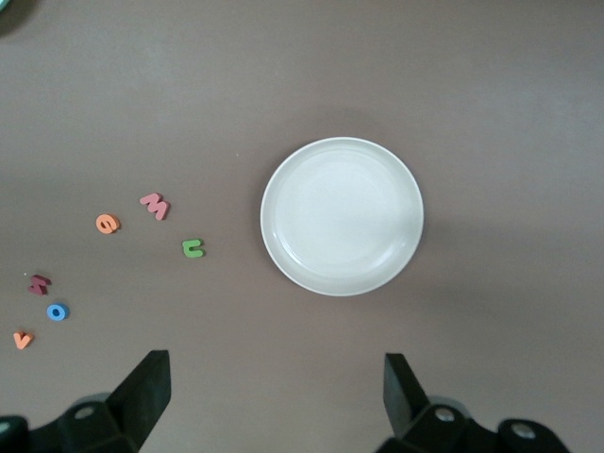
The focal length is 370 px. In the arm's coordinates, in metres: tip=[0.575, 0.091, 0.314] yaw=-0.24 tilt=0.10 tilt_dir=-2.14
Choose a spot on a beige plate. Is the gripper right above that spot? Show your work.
Beige plate: pixel (341, 217)
Where the gripper would land: (301, 223)
Error right in the picture ≈ 0.050 m
Error up in the picture ≈ 0.008 m
Picture right, in the arm's axes = (cos(yaw), sin(yaw)) = (cos(-0.24), sin(-0.24)) = (0.971, -0.238)
Picture up, in the arm's axes = (-sin(yaw), cos(yaw)) = (0.238, 0.971)
Move = error right × picture right + error up × picture up = 0.050 × (0.971, -0.238) + 0.008 × (0.238, 0.971) = (0.050, -0.004) m
New position = tip + move = (0.575, 0.091) + (0.050, -0.004) = (0.625, 0.087) m
Distance to move = √(0.050² + (-0.004)²) = 0.050 m
Lined up (within 0.02 m)? 0.050 ≥ 0.02, so no
